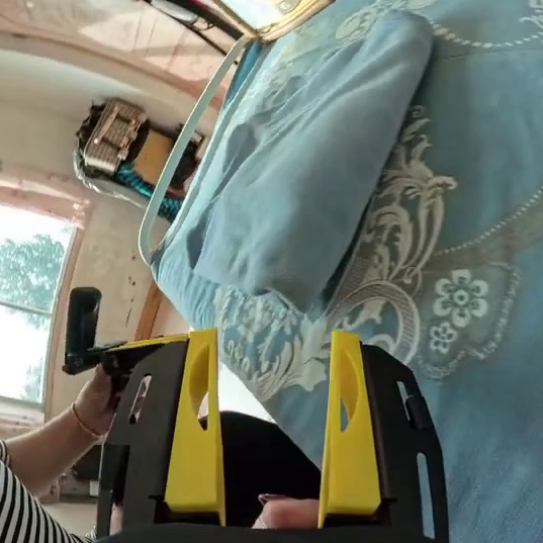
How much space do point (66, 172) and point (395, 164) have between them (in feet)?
9.63

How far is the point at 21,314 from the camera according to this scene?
236.1 centimetres

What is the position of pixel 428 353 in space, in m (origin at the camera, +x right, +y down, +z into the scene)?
(0.102, 0.048, 0.163)

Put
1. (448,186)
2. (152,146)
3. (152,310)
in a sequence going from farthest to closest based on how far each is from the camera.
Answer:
(152,310) > (152,146) > (448,186)

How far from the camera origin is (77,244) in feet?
8.00

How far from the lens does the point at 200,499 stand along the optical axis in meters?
0.05

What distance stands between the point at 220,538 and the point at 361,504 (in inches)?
1.35

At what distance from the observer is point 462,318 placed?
0.509 feet

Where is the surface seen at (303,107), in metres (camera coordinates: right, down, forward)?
(0.043, -0.227, 0.366)

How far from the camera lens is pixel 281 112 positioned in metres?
0.42

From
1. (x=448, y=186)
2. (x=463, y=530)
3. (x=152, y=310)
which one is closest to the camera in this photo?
(x=463, y=530)

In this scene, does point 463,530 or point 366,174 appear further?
point 366,174

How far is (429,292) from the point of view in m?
0.18

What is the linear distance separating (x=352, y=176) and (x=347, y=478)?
23.2cm

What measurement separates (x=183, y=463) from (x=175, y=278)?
628mm

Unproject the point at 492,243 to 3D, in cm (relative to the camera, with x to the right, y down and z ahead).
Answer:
(14.4, -2.7, 15.6)

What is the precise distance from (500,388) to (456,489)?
0.208 feet

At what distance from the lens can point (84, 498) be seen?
2203 millimetres

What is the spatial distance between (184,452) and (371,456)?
0.05 metres

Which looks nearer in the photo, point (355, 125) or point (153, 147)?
point (355, 125)

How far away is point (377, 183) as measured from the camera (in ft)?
0.85

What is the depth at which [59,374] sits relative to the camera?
2.47 meters

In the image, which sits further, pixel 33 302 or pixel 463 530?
pixel 33 302
